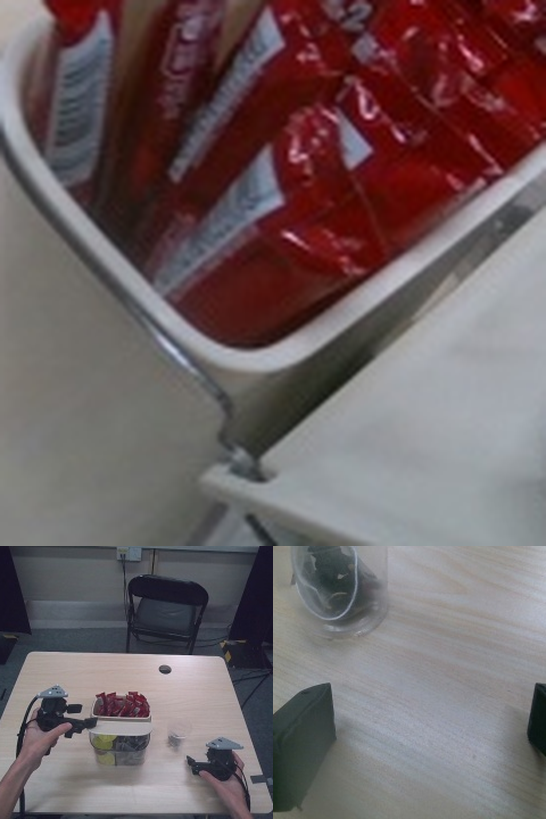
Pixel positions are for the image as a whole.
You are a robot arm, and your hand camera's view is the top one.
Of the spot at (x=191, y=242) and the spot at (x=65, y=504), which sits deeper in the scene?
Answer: spot at (x=65, y=504)
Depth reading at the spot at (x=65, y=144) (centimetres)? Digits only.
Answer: 13.6
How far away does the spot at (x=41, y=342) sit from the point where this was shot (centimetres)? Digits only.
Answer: 13.9
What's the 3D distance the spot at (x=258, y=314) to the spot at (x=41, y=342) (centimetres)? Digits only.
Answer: 3.8
